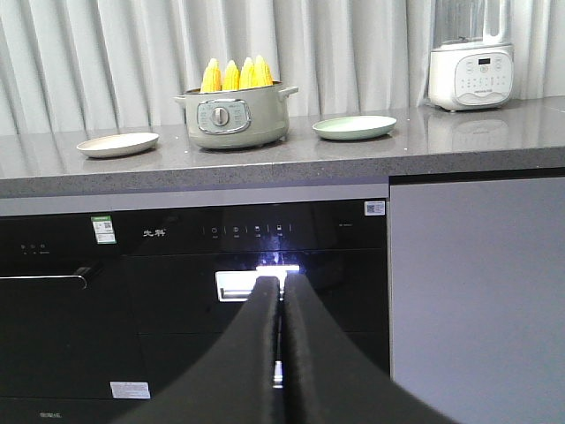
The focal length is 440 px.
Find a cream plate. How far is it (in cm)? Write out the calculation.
Location: (381, 124)
Endpoints: (315, 131), (394, 124)
Apparent size = sqrt((394 - 315)**2 + (131 - 124)**2) = 79 px
Physical size ~ 17.5 cm
Distance from the camera = focal length * physical size / apparent size = 440 * 17.5 / 79 = 97.5 cm
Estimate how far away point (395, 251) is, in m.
0.907
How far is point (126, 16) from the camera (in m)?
1.440
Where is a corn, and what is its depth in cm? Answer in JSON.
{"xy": [232, 72], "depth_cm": 111.4}
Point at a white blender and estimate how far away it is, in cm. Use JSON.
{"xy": [471, 66], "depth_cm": 115.3}
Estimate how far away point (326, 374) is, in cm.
7.2
